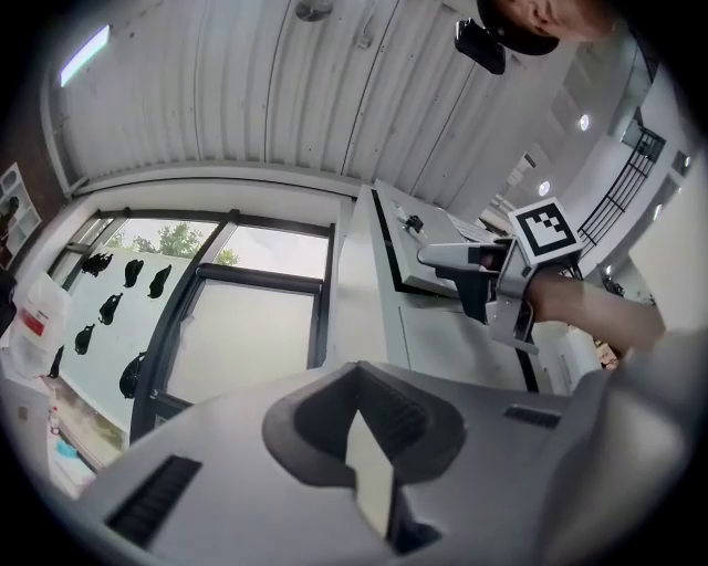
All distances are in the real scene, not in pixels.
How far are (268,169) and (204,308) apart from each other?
3.833ft

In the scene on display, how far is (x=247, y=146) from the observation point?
1083 millimetres

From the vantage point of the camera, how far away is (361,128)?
3.545 ft

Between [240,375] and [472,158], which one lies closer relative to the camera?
[240,375]

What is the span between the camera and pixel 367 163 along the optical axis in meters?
1.321

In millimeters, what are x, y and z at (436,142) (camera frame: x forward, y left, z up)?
(1136, -732, 1263)

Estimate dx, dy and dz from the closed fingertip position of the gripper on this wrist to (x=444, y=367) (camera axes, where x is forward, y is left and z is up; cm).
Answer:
(9.2, -11.7, -6.5)

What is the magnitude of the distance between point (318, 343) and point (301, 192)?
1.151m

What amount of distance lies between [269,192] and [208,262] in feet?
2.386

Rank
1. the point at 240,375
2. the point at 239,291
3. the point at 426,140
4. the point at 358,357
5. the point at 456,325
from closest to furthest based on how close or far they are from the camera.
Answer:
the point at 456,325 → the point at 358,357 → the point at 240,375 → the point at 239,291 → the point at 426,140

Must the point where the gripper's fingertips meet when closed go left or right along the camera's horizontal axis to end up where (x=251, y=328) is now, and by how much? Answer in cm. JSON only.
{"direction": "left", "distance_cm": 57.9}

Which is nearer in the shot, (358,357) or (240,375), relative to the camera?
(358,357)

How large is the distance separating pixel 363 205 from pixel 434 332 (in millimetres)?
390

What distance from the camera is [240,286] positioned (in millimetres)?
955

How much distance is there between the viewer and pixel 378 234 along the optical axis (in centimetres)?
35.0

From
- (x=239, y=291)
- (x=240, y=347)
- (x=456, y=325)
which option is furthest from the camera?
(x=239, y=291)

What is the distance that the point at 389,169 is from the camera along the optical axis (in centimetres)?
137.6

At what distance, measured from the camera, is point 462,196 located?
1.471 metres

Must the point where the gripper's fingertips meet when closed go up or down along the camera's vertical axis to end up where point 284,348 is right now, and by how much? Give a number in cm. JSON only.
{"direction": "down", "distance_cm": 29.8}

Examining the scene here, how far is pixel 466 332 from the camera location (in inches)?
9.91

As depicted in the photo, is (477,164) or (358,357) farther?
(477,164)

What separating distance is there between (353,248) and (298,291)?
2.177ft

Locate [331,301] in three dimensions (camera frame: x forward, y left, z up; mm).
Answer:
(935, 130, -102)

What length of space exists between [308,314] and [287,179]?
1.126 meters

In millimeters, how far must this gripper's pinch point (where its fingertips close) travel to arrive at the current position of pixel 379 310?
134

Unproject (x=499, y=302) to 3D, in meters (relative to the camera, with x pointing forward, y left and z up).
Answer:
(0.146, -0.156, -0.021)

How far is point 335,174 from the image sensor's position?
4.521 feet
